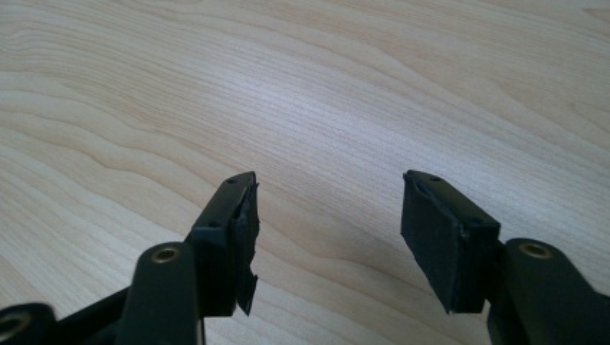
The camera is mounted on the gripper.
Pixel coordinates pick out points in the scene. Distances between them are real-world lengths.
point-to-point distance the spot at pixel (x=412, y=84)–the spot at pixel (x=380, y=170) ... 5.1 cm
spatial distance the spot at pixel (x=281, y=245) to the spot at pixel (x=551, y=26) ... 17.6 cm
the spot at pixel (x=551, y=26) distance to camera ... 15.9 cm
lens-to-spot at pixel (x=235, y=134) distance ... 17.1 cm
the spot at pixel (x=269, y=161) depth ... 16.2 cm
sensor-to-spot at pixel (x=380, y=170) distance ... 15.0 cm
